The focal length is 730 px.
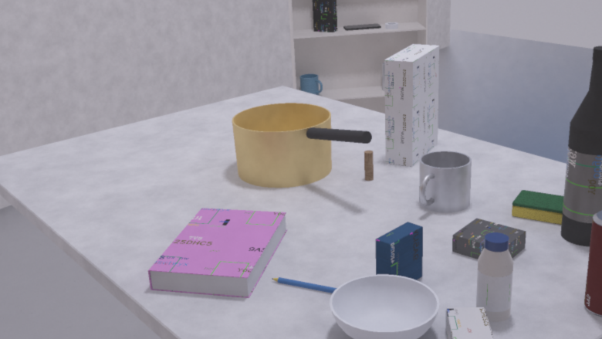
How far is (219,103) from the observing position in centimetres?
201.4

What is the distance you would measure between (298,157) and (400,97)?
0.240 metres

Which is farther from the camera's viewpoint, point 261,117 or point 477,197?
point 261,117

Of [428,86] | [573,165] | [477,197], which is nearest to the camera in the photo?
[573,165]

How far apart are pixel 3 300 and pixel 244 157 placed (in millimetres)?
1638

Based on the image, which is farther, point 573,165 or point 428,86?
point 428,86

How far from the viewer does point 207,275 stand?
1048 mm

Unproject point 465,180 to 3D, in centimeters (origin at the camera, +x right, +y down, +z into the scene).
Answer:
(28.3, 1.9, 126.6)

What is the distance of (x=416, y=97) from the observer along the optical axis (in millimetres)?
1456

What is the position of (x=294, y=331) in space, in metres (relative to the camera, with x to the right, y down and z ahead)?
(-0.009, 0.213, 0.959)

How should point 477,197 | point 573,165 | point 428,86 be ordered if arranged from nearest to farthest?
1. point 573,165
2. point 477,197
3. point 428,86

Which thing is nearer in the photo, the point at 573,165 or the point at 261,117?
the point at 573,165

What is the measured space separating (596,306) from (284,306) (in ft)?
1.348

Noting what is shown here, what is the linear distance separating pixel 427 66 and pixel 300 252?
53.3cm

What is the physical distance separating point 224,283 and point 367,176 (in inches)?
18.76

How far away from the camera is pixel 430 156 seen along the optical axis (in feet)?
4.352

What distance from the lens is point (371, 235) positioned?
47.60 inches

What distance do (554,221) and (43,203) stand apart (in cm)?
93.9

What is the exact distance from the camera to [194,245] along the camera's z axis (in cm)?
113.5

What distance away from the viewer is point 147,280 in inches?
43.53

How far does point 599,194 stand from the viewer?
1104 millimetres

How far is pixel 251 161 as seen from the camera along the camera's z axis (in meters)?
1.424

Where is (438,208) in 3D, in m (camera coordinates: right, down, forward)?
(0.240, 0.069, 1.279)
